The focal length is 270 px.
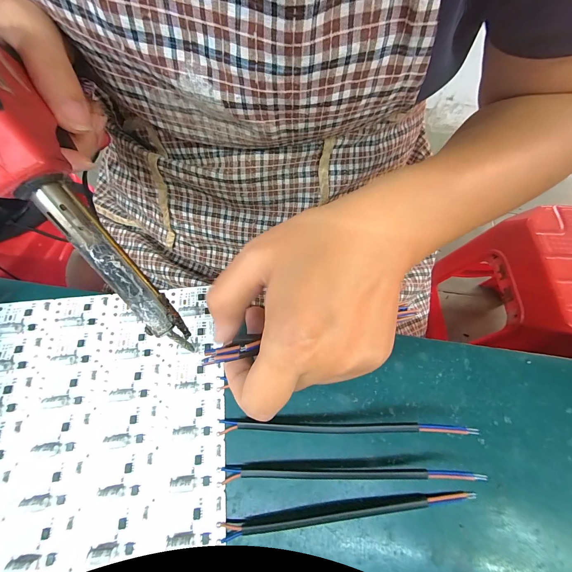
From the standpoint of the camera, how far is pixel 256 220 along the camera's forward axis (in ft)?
0.82

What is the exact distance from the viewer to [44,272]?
0.53 m

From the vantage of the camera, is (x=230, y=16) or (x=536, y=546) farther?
(x=536, y=546)

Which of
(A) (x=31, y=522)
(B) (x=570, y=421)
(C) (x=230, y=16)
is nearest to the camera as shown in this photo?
(C) (x=230, y=16)

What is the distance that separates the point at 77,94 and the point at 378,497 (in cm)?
28.1

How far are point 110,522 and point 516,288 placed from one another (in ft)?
2.24

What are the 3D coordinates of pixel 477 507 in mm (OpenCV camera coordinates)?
(109, 126, 154)

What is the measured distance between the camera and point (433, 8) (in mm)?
115

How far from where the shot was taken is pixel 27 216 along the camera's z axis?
0.49 m

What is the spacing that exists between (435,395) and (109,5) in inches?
10.69

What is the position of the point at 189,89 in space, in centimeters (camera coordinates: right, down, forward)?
(-5.3, -10.8, 14.8)

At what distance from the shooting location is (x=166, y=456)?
0.16 metres

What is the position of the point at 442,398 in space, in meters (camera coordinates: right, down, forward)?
(0.101, 0.073, 0.175)

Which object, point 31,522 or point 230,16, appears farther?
point 31,522

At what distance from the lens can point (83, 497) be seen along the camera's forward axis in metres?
0.15

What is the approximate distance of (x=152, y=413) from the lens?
168 millimetres

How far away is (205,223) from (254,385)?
17.6cm

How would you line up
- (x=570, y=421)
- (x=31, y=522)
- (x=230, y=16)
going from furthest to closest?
(x=570, y=421)
(x=31, y=522)
(x=230, y=16)

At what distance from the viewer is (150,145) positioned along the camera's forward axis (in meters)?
0.23

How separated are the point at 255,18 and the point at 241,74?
23 millimetres

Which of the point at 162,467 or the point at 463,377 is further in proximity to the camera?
the point at 463,377

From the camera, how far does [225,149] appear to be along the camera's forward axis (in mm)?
209

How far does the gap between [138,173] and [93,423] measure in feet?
0.65
